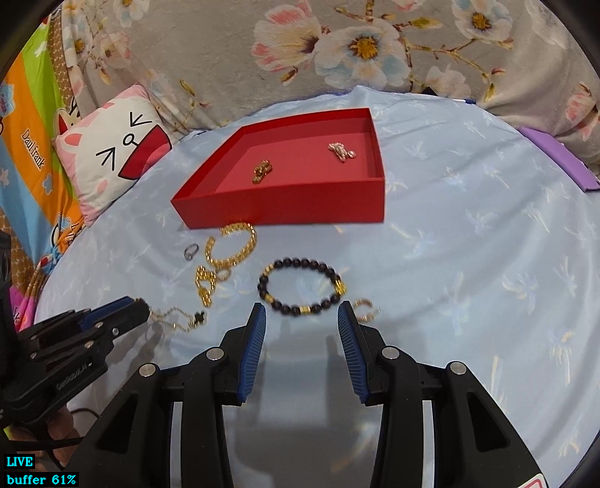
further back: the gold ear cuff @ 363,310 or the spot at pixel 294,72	the spot at pixel 294,72
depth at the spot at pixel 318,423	4.5 in
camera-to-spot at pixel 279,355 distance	5.9 in
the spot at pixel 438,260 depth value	6.8 in
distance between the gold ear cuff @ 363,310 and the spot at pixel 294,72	22.2 in
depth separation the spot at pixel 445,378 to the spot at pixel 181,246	7.8 in
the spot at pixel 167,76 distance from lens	17.1 in
